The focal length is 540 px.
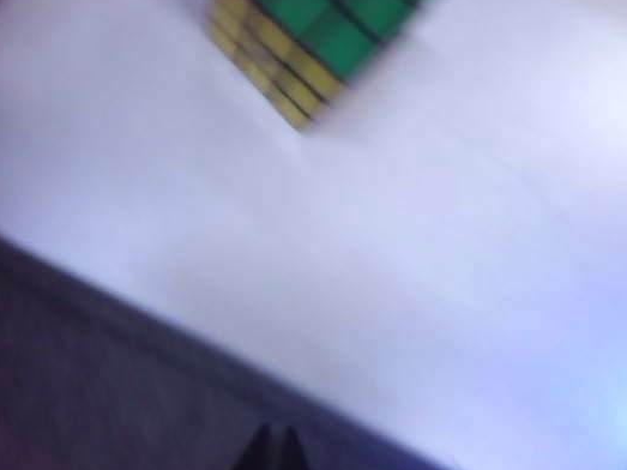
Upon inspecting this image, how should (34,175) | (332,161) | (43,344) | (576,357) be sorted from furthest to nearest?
(576,357)
(332,161)
(34,175)
(43,344)

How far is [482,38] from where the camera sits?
0.25 meters

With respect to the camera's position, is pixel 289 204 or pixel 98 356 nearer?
pixel 98 356

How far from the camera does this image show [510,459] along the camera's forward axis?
0.783ft

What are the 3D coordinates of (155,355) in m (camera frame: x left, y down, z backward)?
(0.055, 0.042, -0.194)

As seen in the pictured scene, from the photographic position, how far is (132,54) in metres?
0.21

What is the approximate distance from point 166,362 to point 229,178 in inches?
2.90

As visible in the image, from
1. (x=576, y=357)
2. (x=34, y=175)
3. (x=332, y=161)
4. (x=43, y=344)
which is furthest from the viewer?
(x=576, y=357)

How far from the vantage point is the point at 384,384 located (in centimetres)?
22.7

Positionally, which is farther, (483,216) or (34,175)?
(483,216)

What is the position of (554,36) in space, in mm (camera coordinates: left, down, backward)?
(-117, -97, -260)

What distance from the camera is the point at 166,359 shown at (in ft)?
0.64

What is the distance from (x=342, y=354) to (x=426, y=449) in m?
0.05

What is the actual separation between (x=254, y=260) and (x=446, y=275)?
84 mm

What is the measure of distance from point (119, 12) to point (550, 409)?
0.25m

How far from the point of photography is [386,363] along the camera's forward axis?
0.749ft

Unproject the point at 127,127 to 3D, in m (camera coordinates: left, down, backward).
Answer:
(0.071, -0.041, -0.210)

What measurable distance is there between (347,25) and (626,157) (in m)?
0.17

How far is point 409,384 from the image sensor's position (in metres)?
0.23

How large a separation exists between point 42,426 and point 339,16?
0.531 ft

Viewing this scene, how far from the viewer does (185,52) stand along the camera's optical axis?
217mm

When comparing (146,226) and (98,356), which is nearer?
(98,356)

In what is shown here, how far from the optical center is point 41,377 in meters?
0.18
